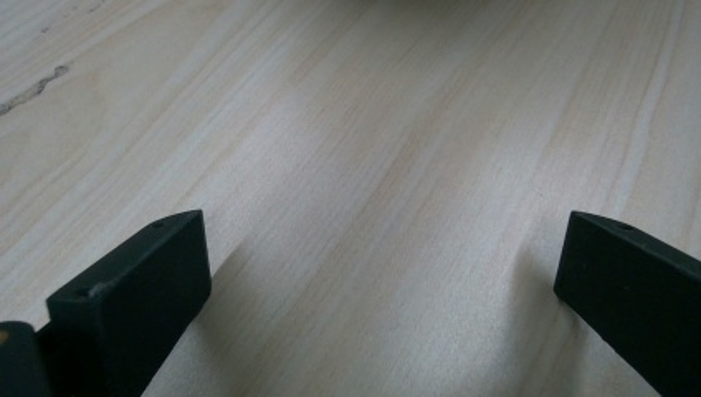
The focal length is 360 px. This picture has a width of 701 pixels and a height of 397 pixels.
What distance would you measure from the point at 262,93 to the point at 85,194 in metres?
0.064

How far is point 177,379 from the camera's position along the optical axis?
90 mm

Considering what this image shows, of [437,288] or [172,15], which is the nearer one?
[437,288]

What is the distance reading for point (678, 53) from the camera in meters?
0.136

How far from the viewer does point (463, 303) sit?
0.323ft

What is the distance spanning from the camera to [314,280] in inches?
3.96

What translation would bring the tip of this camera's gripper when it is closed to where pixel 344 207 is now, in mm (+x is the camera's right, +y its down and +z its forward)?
(-7, 7, 1)

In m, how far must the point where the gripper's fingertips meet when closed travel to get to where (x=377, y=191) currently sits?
0.006

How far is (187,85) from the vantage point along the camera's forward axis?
0.420ft

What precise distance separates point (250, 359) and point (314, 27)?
0.391 ft

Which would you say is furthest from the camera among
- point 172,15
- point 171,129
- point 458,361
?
point 172,15

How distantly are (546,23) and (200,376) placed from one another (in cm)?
17.1

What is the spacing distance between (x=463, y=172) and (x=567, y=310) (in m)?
0.048

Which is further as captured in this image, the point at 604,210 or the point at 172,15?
the point at 172,15

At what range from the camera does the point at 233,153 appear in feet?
0.383

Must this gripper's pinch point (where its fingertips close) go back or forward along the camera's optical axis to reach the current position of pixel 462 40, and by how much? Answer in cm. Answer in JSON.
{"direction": "forward", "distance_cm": 3.0}

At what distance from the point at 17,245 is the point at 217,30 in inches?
3.85

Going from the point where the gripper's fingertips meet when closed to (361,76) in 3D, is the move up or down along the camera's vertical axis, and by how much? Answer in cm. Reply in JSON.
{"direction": "up", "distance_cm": 3.9}

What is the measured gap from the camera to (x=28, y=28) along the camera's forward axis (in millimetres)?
139

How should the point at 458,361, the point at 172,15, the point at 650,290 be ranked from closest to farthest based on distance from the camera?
the point at 650,290
the point at 458,361
the point at 172,15

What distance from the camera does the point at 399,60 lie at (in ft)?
0.437

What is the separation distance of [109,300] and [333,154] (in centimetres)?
7.6

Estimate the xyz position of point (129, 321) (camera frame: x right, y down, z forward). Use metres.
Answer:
(-0.036, 0.020, 0.058)

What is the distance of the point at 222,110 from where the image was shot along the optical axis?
124 millimetres

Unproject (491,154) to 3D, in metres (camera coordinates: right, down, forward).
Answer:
(0.046, -0.014, 0.117)

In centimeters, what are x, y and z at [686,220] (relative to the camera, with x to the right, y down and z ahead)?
(10.2, 0.7, 10.8)
